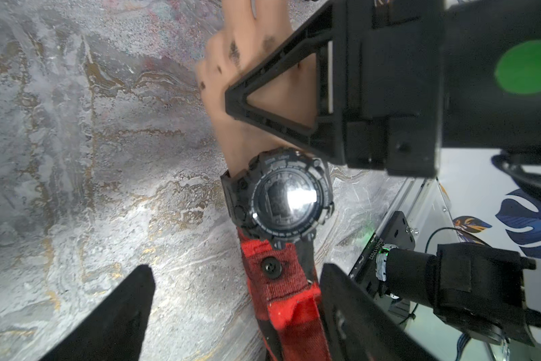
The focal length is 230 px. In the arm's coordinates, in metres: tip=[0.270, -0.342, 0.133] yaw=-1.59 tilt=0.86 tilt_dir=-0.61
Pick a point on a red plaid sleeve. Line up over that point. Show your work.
Red plaid sleeve: at (284, 295)
Where the gripper would land: (163, 239)
Gap right in the picture ≈ 0.053 m
Gap up in the picture ≈ -0.025 m
Picture right, in the arm's axes = (cos(yaw), sin(yaw)) = (cos(-1.59), sin(-1.59)) = (-0.019, -1.000)
Picture up, in the arm's axes = (-sin(yaw), cos(yaw)) = (1.000, -0.019)
Move = gap right × picture right + gap up × picture up = 0.053 × (-0.019, -1.000) + (-0.025) × (1.000, -0.019) = (-0.026, -0.053) m
Goal = tip + move = (0.270, -0.342) + (-0.026, -0.053) = (0.244, -0.395) m
Length of the move = √((-0.026)² + (-0.053)²) = 0.059 m
Lined up to begin with (within 0.02 m)? 0.059 ≥ 0.02, so no
